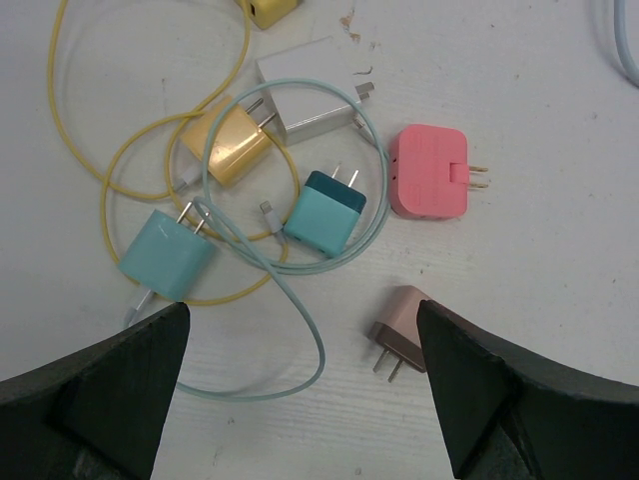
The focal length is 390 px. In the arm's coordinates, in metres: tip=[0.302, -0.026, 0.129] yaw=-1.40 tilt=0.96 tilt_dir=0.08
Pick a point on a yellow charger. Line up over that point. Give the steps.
Yellow charger: pixel (241, 145)
Going straight down, the gripper lands at: (288, 298)
Gap right in the image ≈ -0.032 m
Gap up in the image ≈ 0.094 m
Image right, in the arm's axes = (cos(yaw), sin(yaw)) = (cos(-1.40), sin(-1.40)) = (0.170, -0.985)
Image up, in the arm's axes = (-sin(yaw), cos(yaw)) = (0.985, 0.170)
Move = gap right · image right + gap up · image up = -0.032 · (0.170, -0.985) + 0.094 · (0.985, 0.170) = (0.087, 0.048) m
Target = tip + move = (0.302, -0.026) + (0.087, 0.048) = (0.389, 0.022) m
Length of the move = √(0.087² + 0.048²) = 0.099 m
Lined up already (within 0.02 m)? 0.099 ≥ 0.02, so no
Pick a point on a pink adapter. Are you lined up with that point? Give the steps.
Pink adapter: pixel (431, 182)
Going straight down, the gripper lands at: (288, 298)
Gap right in the image ≈ 0.098 m
Gap up in the image ≈ 0.080 m
Image right, in the arm's axes = (cos(yaw), sin(yaw)) = (cos(-1.40), sin(-1.40)) = (0.170, -0.985)
Image up, in the arm's axes = (-sin(yaw), cos(yaw)) = (0.985, 0.170)
Move = gap right · image right + gap up · image up = 0.098 · (0.170, -0.985) + 0.080 · (0.985, 0.170) = (0.095, -0.083) m
Target = tip + move = (0.302, -0.026) + (0.095, -0.083) = (0.397, -0.109) m
Length of the move = √(0.095² + (-0.083)²) = 0.126 m
Lined up (within 0.02 m)? 0.126 ≥ 0.02, so no
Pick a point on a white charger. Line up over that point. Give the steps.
White charger: pixel (310, 112)
Going straight down, the gripper lands at: (288, 298)
Gap right in the image ≈ 0.011 m
Gap up in the image ≈ 0.119 m
Image right, in the arm's axes = (cos(yaw), sin(yaw)) = (cos(-1.40), sin(-1.40)) = (0.170, -0.985)
Image up, in the arm's axes = (-sin(yaw), cos(yaw)) = (0.985, 0.170)
Move = gap right · image right + gap up · image up = 0.011 · (0.170, -0.985) + 0.119 · (0.985, 0.170) = (0.119, 0.009) m
Target = tip + move = (0.302, -0.026) + (0.119, 0.009) = (0.421, -0.017) m
Length of the move = √(0.119² + 0.009²) = 0.119 m
Lined up already (within 0.02 m)? 0.119 ≥ 0.02, so no
